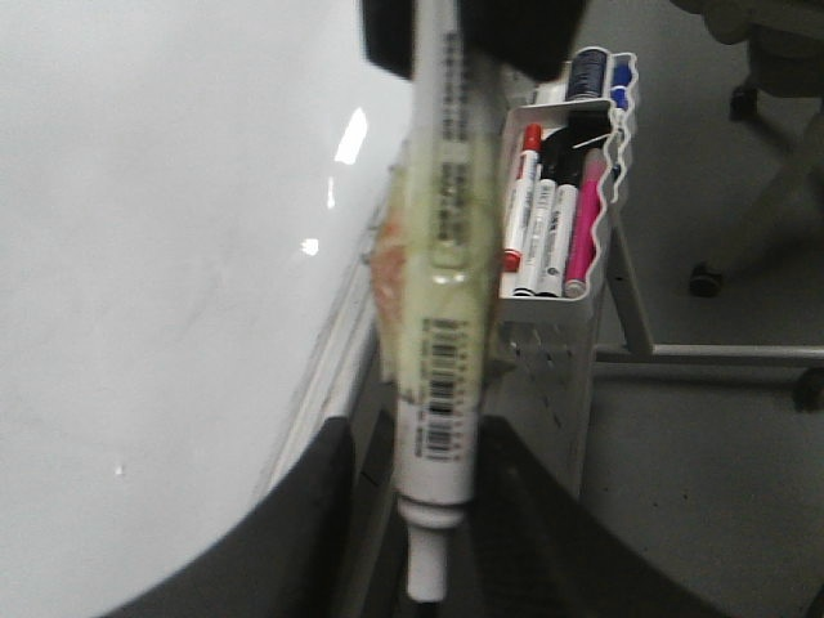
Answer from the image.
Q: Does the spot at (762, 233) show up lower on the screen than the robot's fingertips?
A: No.
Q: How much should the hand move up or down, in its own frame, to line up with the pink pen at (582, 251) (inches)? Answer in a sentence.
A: You'd move 2.1 in down.
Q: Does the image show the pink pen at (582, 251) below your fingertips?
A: No.
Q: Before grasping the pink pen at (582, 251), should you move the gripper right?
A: Yes
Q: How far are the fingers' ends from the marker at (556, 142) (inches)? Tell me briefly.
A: 16.9 in away.
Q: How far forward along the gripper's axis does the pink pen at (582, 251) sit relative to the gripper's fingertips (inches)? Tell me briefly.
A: Close to 11.7 in.
